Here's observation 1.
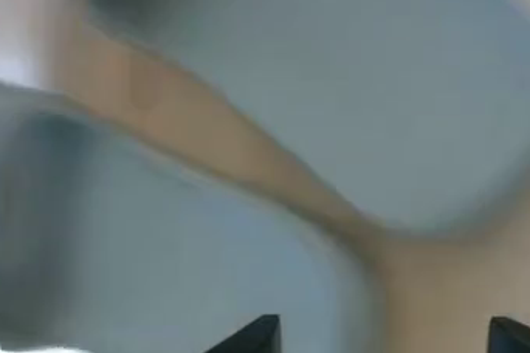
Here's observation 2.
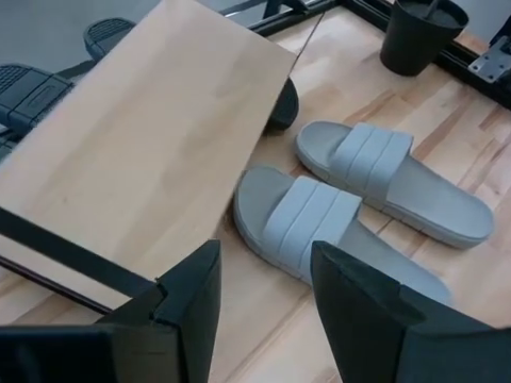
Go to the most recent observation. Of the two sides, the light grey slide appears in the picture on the right.
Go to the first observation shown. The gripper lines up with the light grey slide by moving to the left.
